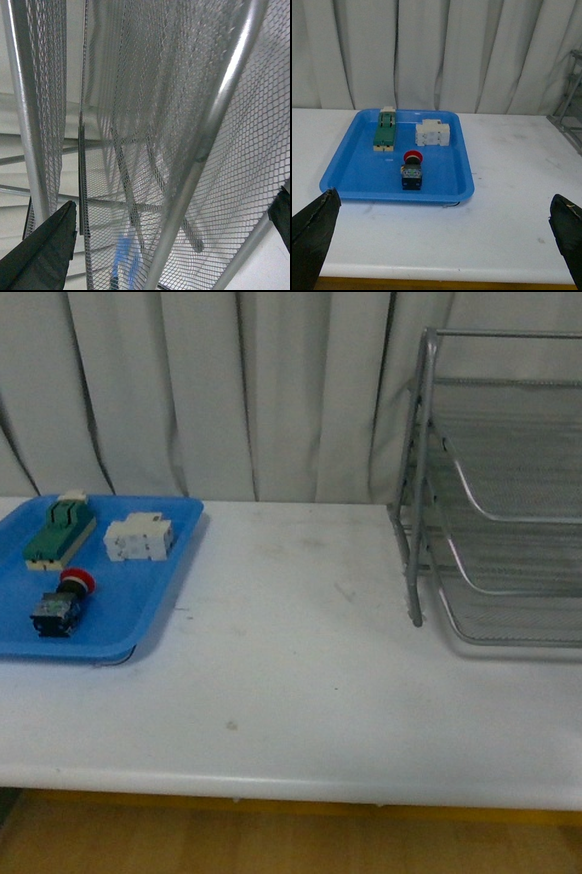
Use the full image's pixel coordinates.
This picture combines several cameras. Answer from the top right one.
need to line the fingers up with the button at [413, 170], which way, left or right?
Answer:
left
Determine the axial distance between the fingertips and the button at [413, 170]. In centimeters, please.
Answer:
31 cm
